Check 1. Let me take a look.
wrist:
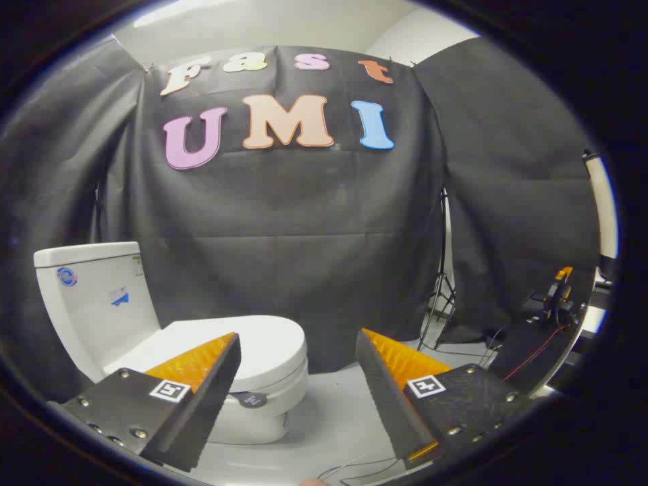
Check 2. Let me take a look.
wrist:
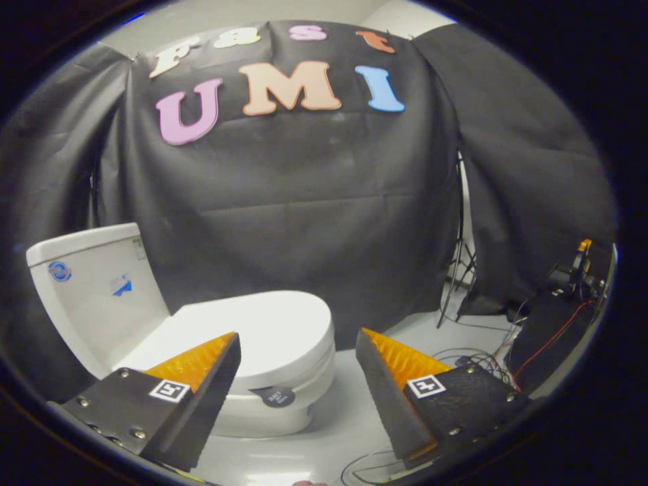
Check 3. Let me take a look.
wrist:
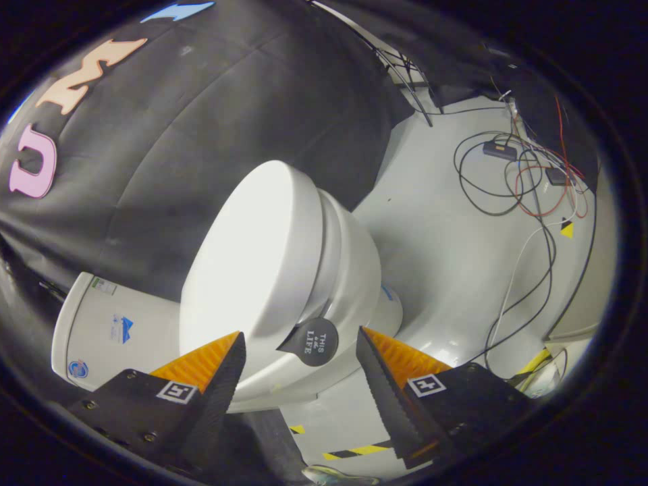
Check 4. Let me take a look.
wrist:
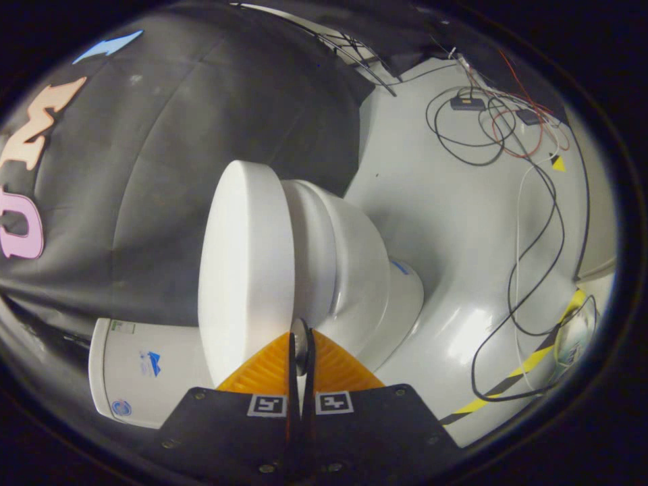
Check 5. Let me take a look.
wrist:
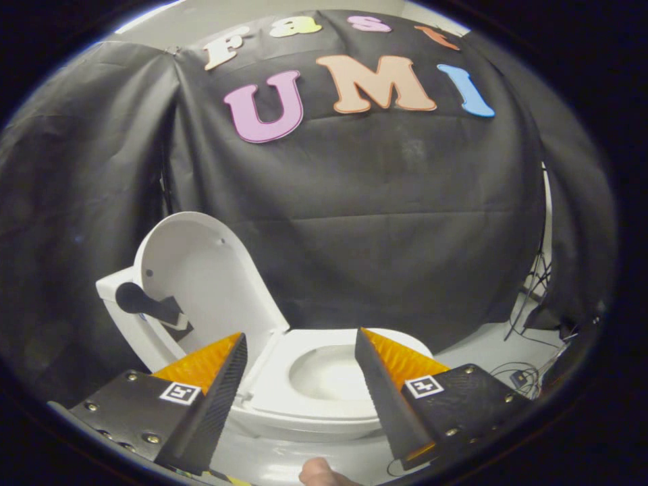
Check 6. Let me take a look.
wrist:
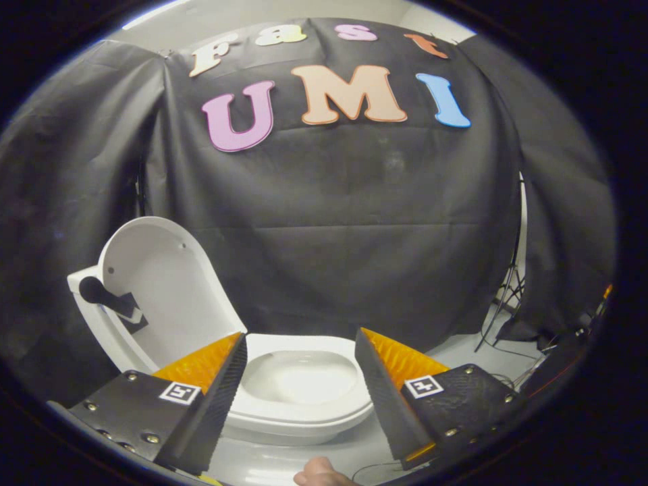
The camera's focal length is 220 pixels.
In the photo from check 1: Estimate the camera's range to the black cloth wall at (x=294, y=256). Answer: around 803mm
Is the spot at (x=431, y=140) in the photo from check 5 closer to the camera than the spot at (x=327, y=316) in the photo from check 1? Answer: yes
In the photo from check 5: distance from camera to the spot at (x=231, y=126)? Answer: around 669mm
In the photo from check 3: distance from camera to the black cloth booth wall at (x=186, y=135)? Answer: around 438mm
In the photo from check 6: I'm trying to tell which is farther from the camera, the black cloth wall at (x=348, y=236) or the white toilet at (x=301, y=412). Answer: the black cloth wall
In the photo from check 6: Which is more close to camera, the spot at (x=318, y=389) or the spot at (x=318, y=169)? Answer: the spot at (x=318, y=389)
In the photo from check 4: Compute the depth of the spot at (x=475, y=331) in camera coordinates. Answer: around 312mm
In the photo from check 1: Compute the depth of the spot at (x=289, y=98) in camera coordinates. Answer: around 753mm
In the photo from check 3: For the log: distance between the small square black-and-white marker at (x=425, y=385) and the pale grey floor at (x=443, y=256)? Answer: around 468mm
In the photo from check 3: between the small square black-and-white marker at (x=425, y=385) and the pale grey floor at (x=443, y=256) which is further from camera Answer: the pale grey floor
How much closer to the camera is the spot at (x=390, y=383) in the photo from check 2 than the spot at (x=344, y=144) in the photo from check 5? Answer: 559mm
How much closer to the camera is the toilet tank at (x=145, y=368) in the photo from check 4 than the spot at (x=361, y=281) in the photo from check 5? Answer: 487mm
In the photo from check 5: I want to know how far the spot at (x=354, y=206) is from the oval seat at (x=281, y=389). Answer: around 608mm
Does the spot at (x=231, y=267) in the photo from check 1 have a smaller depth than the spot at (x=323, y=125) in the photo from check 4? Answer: no
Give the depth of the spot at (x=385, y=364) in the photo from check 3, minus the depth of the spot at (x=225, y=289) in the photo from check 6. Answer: -714mm
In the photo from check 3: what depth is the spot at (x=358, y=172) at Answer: around 752mm
